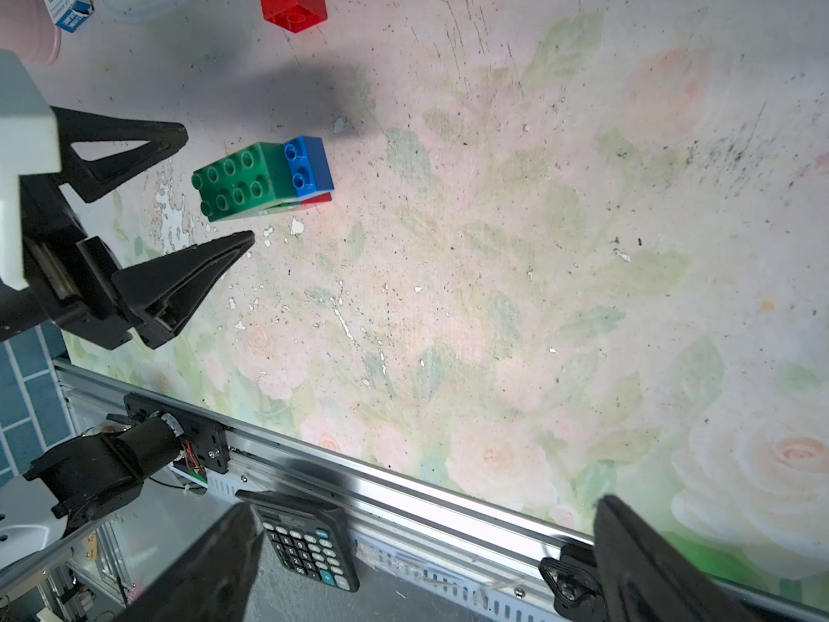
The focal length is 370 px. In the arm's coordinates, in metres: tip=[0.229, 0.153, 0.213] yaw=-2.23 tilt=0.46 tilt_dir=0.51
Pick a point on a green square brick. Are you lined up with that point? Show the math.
Green square brick: at (242, 183)
Where the gripper would land: (535, 296)
Gap right in the image: about -0.170 m
Gap up in the image: about 0.073 m
Image right, in the arm's axes = (cos(yaw), sin(yaw)) = (cos(-2.23), sin(-2.23)) = (-0.612, -0.790)
Image up, in the arm's axes = (-sin(yaw), cos(yaw)) = (0.790, -0.612)
Move = gap right * image right + gap up * image up = -0.170 * (-0.612, -0.790) + 0.073 * (0.790, -0.612) = (0.162, 0.090) m
New position = tip + move = (0.229, 0.153) + (0.162, 0.090) = (0.391, 0.243) m
Length of the move = sqrt(0.162^2 + 0.090^2) = 0.185 m
Lined up (within 0.02 m)? 0.185 >= 0.02, so no
